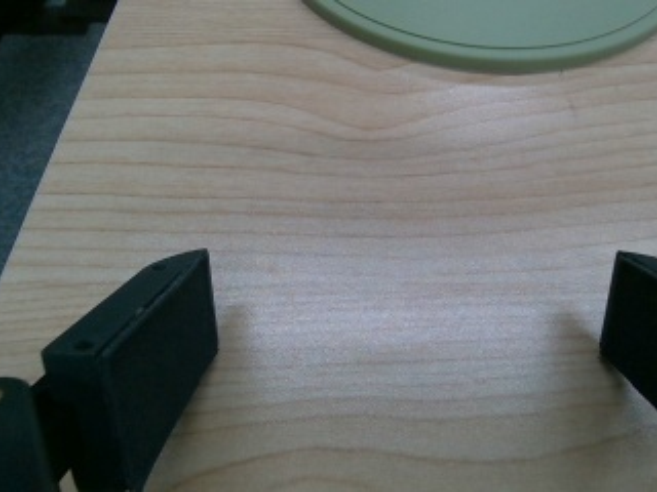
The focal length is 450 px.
Judging by eye, the spot at pixel <15, 206> is 36.3 inches from the camera.
Judging by eye, the spot at pixel <66, 214> is 4.7 inches from the camera.
Judging by eye, the spot at pixel <423, 351> is 3.8 inches from the camera.
Judging by eye, the spot at pixel <167, 355> is 2.9 inches from the camera.
Judging by eye, the spot at pixel <350, 378> is 3.7 inches from the camera.
Judging by eye, the spot at pixel <204, 363> is 3.6 inches from the camera.
